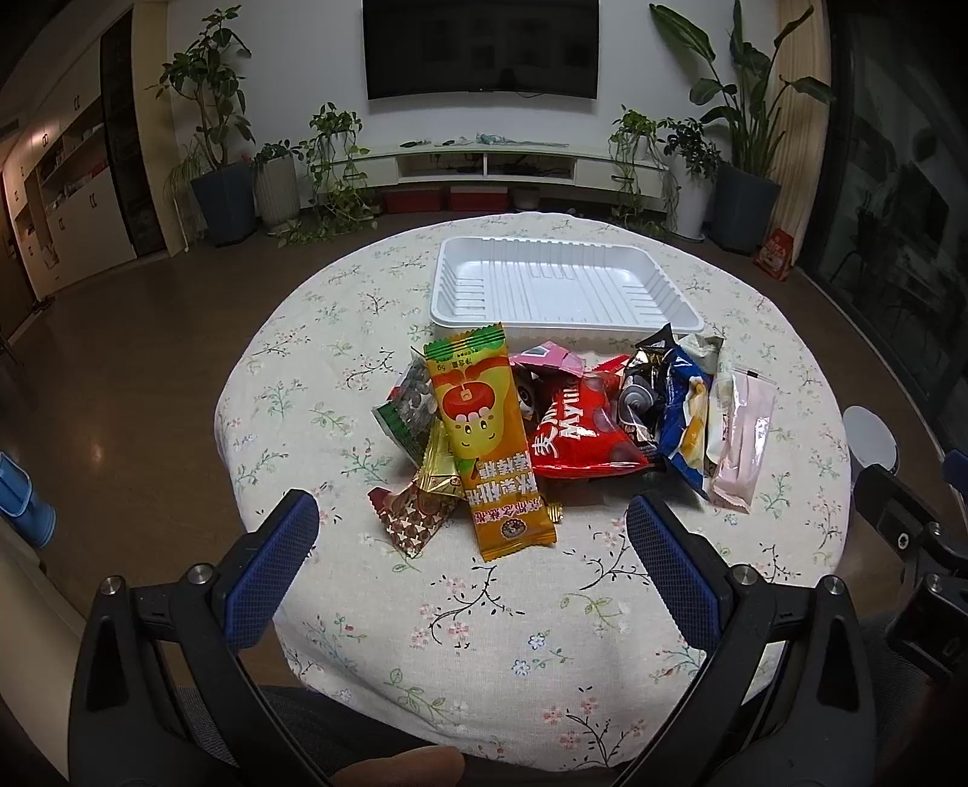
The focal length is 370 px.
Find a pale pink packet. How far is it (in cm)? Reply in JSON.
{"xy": [742, 442], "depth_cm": 22.4}
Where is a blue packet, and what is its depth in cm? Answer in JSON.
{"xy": [684, 424], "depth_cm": 22.6}
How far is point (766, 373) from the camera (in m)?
0.31
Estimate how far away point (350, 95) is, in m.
1.68
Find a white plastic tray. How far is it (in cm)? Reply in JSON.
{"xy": [563, 291], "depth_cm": 42.7}
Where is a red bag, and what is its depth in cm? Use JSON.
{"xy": [581, 436], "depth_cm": 20.6}
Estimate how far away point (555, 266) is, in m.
0.48
